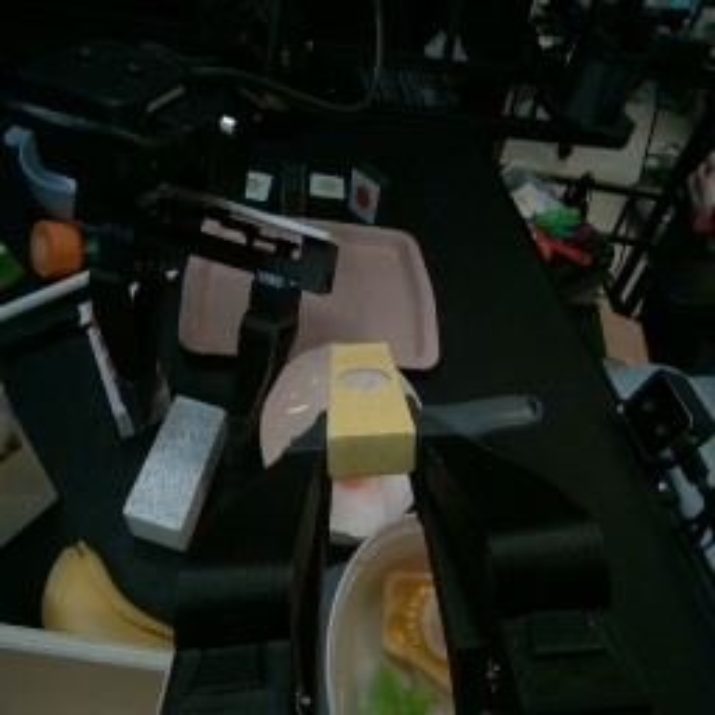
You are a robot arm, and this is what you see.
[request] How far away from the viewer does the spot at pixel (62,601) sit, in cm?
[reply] It's about 21.7 cm away.
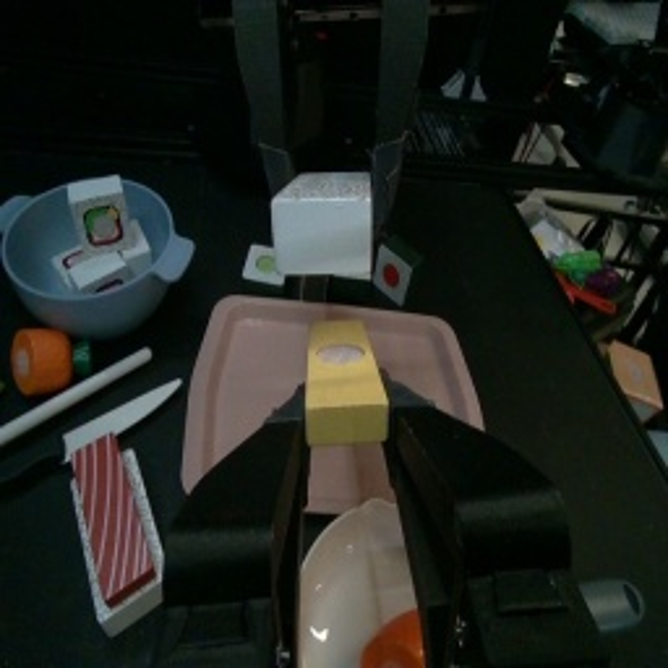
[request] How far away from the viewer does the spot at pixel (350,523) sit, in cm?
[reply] It's about 25.6 cm away.
